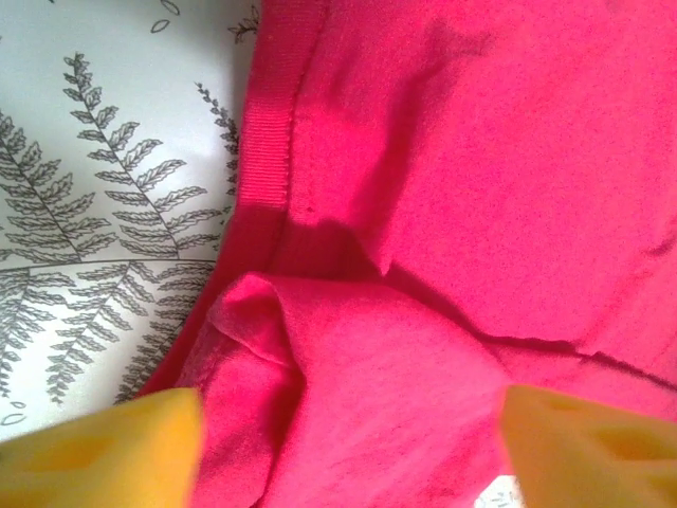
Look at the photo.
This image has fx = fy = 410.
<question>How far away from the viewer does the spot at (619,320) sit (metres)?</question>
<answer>0.295 meters</answer>
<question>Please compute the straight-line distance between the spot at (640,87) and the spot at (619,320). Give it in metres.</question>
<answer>0.160 meters</answer>
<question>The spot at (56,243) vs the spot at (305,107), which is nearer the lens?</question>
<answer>the spot at (56,243)</answer>
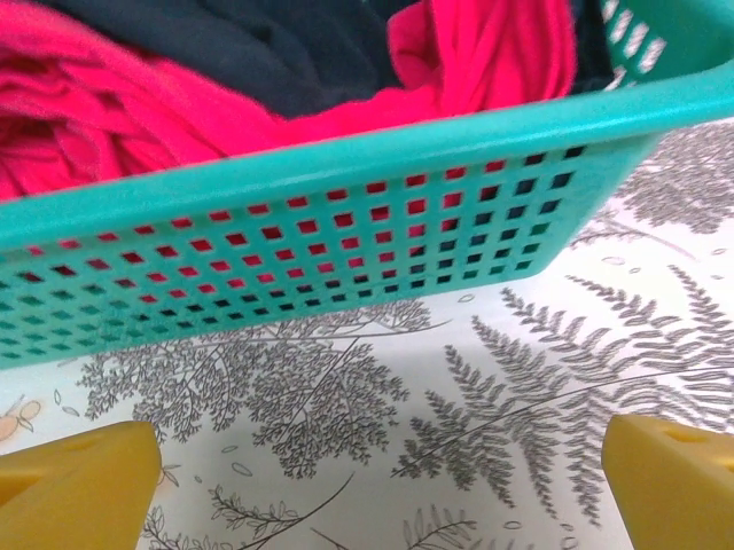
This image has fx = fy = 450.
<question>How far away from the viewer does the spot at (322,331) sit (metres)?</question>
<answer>0.194 meters</answer>
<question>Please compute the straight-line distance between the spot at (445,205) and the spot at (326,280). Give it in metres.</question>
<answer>0.055 meters</answer>
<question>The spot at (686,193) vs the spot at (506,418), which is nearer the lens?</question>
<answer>the spot at (506,418)</answer>
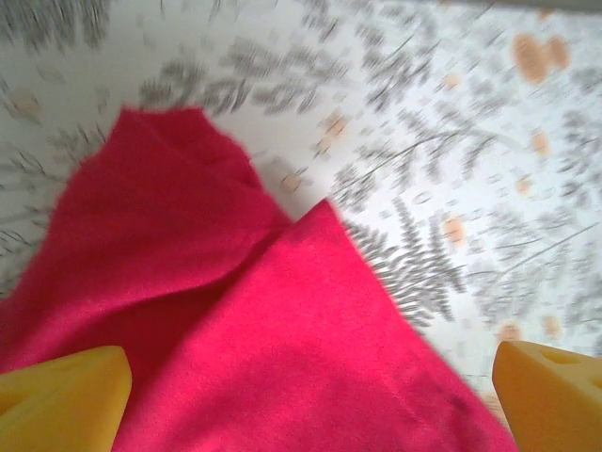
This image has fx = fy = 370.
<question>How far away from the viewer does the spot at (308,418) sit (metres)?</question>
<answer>0.158 meters</answer>
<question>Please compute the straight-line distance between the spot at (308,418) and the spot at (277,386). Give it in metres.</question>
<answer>0.021 meters</answer>
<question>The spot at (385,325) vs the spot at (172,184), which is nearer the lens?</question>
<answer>the spot at (172,184)</answer>
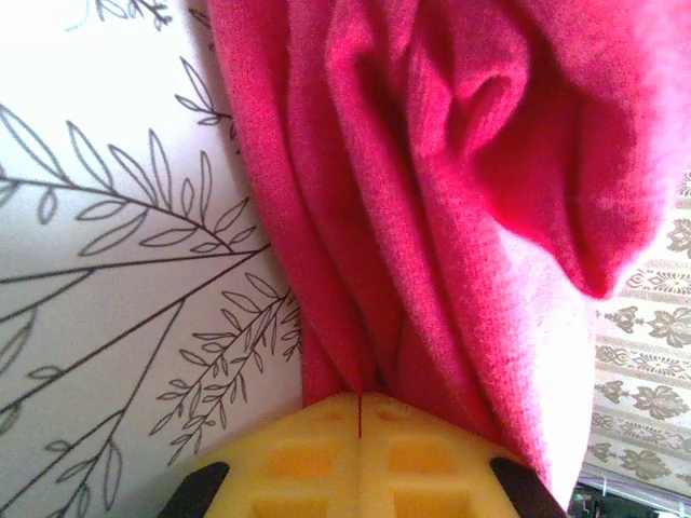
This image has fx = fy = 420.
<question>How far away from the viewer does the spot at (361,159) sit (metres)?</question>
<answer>0.058 meters</answer>
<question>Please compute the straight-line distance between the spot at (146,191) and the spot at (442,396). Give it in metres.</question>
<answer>0.060 meters</answer>
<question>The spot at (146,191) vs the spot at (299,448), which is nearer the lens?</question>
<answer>the spot at (146,191)</answer>
